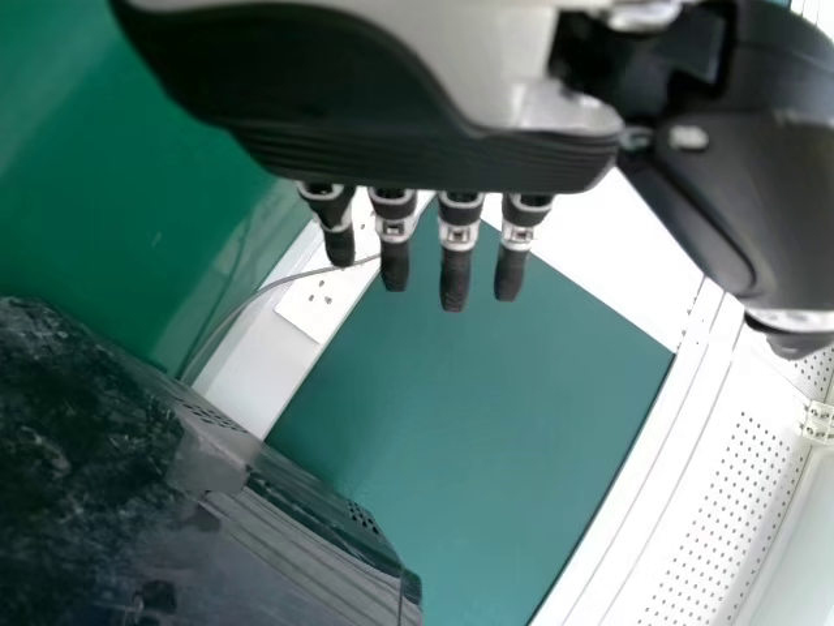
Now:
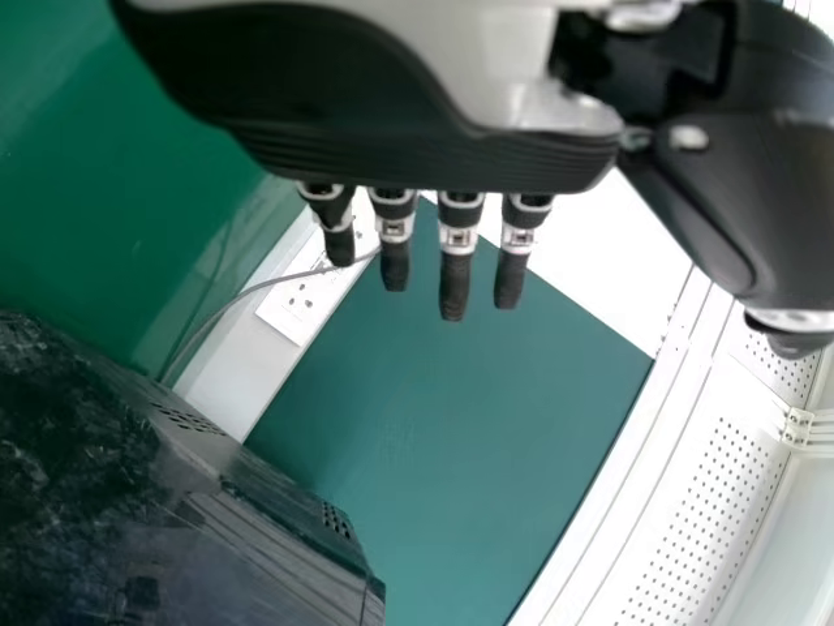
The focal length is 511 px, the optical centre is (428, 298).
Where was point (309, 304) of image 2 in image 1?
[328, 301]
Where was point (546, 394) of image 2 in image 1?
[568, 389]
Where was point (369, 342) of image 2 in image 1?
[389, 338]
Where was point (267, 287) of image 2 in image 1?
[287, 283]
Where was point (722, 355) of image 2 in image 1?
[743, 349]
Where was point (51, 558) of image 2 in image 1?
[75, 549]
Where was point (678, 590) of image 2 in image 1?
[701, 586]
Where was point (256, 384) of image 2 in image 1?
[275, 381]
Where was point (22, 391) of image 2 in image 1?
[43, 378]
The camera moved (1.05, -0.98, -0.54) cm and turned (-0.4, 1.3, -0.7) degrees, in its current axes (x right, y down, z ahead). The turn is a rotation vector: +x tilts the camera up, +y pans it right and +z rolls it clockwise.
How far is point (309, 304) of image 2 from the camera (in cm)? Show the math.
Same point in image 1: (328, 301)
Lens distortion: small
Corrected for the turn = (328, 301) rotated by (0.4, -1.3, 0.7) degrees = (316, 296)
Disparity in y = 296 - 304 = -8 px, too small to triangulate
Depth: about 60.0 cm
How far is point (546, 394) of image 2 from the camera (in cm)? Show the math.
Same point in image 1: (568, 389)
Lens distortion: small
Corrected for the turn = (568, 389) rotated by (0.4, -1.3, 0.7) degrees = (554, 386)
Disparity in x = 554 - 546 = 8 px, too small to triangulate
Depth: about 66.5 cm
